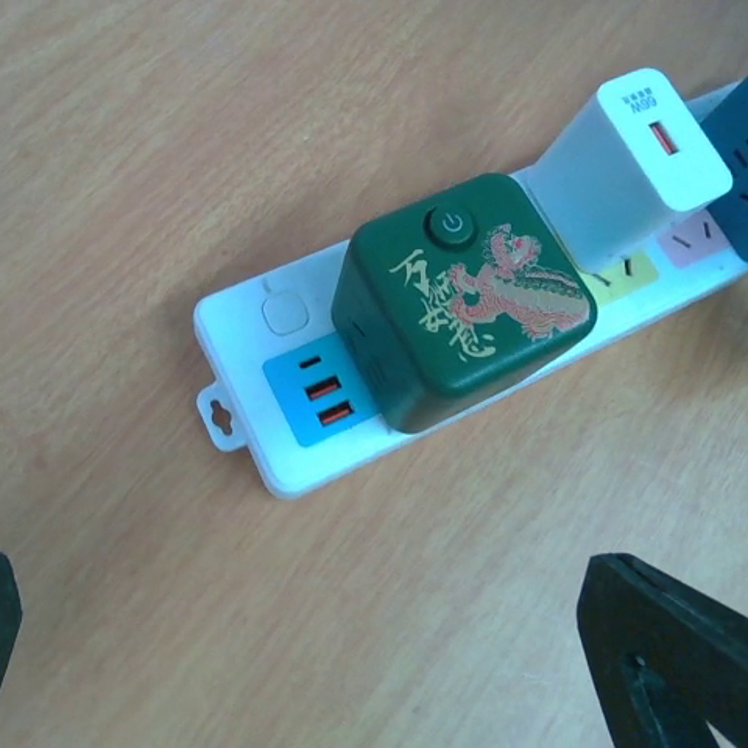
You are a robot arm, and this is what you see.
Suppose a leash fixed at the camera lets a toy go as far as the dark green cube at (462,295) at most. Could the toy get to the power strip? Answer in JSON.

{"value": "no"}

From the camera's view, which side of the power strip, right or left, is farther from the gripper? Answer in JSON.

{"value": "right"}

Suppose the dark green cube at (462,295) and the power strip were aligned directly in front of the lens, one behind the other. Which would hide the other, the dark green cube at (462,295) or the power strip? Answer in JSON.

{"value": "the dark green cube"}

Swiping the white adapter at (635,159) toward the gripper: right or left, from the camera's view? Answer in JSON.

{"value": "left"}

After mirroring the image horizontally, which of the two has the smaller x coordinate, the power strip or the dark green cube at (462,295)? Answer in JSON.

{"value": "the power strip"}

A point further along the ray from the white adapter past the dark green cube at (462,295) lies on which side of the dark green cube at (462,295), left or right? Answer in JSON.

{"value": "left"}

